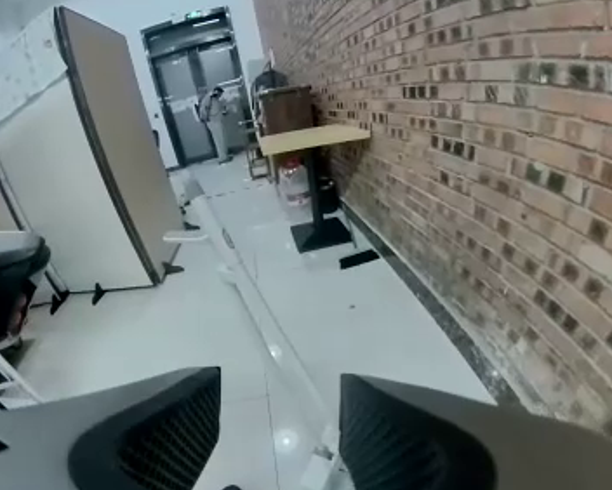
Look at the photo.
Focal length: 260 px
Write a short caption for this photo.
A gripper's view of a tilted indoor space with a pale shiny floor, a brick wall and a person near the far doors.
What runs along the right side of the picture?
It is a brick wall with some darker bricks in it.
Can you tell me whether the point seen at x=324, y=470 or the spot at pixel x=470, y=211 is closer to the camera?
Depth-wise, of the point seen at x=324, y=470 and the spot at pixel x=470, y=211, the nearer is the point seen at x=324, y=470.
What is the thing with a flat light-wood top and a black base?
A small table
